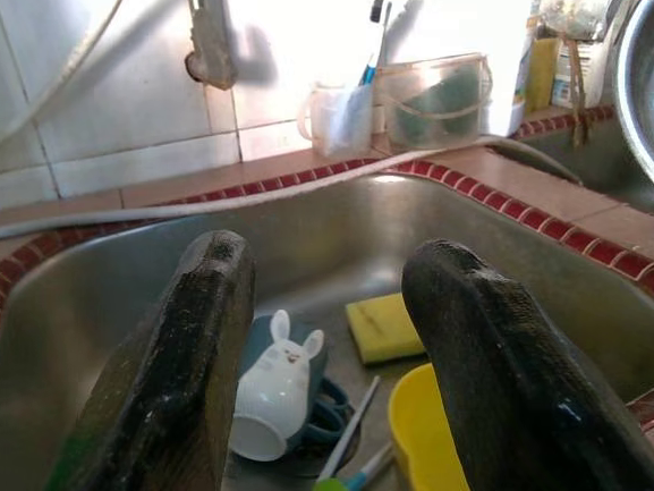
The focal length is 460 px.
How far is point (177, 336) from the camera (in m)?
0.06
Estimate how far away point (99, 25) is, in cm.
38.4
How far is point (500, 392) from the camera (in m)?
0.07
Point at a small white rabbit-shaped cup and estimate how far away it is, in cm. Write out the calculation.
Position in the image: (273, 383)
Opposite edges: (259, 460), (290, 323)
Size in pixels = sqrt((290 - 259)^2 + (460 - 323)^2) = 140 px
Actual size: about 10.9 cm
Depth = focal length * actual size / size in pixels = 460 * 10.9 / 140 = 35.8 cm
